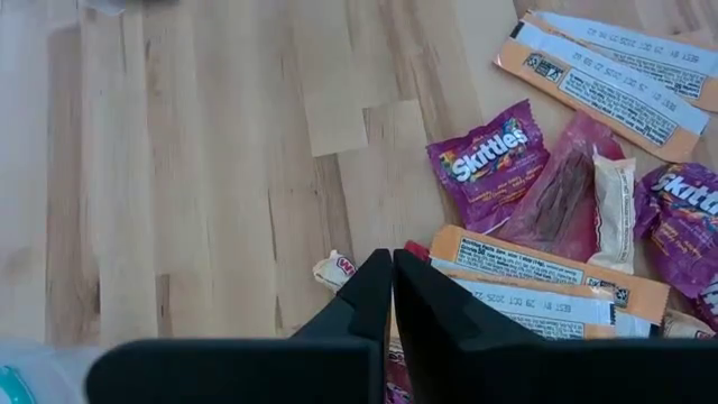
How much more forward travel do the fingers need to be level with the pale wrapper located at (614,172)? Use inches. 5.1
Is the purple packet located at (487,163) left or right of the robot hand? right
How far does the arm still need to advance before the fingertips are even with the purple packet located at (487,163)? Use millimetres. 147
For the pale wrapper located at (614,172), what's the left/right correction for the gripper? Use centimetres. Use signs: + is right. 15.2
